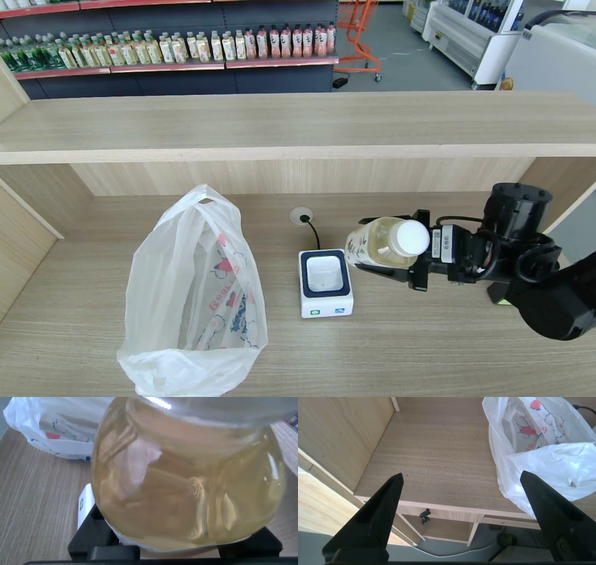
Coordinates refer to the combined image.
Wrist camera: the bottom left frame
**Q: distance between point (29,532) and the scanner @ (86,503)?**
7.9 cm.

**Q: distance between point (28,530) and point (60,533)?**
3.8 cm.

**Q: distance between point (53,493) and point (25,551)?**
8.7 cm.

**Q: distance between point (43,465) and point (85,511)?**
12.9 cm.

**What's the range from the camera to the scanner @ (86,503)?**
21.2 cm.

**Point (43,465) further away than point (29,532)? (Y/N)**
Y.

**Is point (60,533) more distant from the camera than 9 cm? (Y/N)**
Y.

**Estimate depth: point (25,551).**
18.5 cm.

